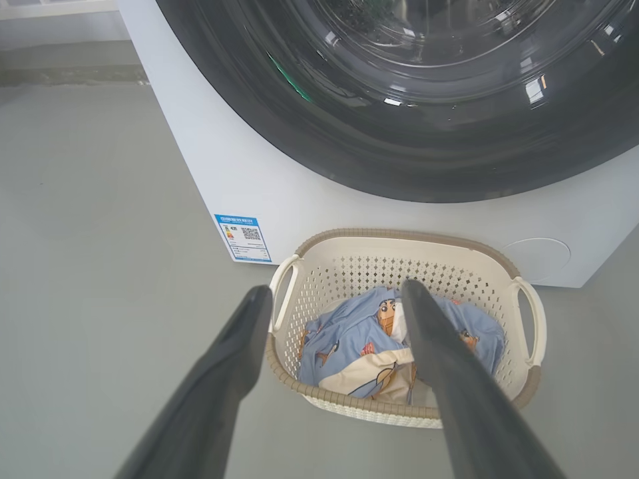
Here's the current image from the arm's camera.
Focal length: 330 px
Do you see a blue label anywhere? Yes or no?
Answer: Yes.
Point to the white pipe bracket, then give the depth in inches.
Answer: This photo doesn't show any white pipe bracket.
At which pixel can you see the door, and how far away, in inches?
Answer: (x=453, y=134), 11.8 in
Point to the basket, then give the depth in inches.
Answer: (x=387, y=234), 17.3 in
